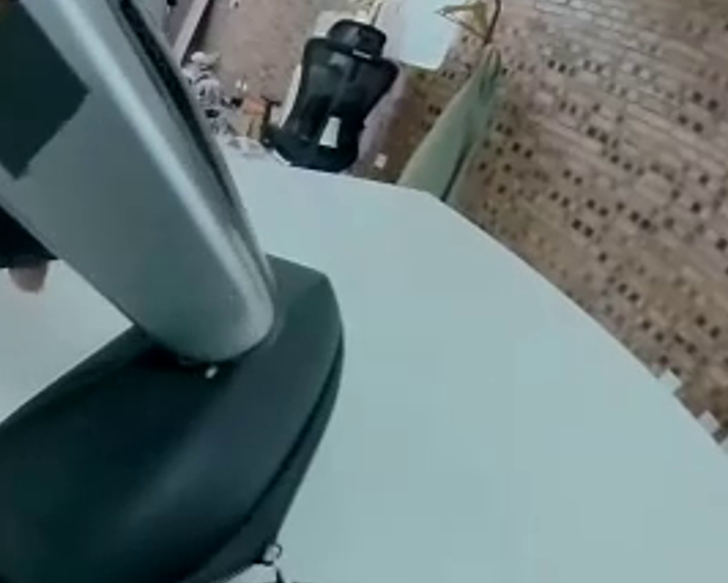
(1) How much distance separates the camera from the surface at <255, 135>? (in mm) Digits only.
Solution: 3604
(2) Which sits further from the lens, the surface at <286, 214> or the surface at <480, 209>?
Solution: surface at <480, 209>
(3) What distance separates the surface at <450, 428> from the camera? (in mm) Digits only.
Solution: 214
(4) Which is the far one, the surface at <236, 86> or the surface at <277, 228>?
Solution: surface at <236, 86>
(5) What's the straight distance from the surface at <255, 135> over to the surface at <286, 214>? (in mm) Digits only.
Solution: 3579
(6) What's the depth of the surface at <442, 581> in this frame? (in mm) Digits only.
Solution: 133
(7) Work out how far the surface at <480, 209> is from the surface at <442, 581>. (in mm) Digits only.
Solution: 2475
